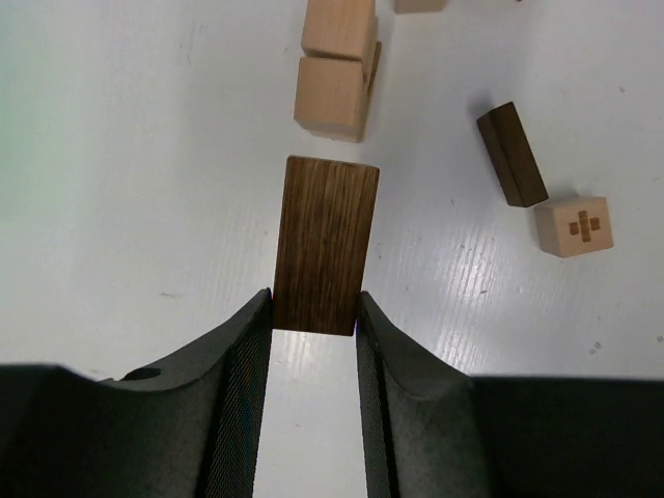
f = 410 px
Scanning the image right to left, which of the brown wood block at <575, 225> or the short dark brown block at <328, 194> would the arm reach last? The short dark brown block.
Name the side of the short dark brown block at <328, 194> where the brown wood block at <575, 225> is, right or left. Right.
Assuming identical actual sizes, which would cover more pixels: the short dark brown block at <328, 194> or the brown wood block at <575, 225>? The short dark brown block.
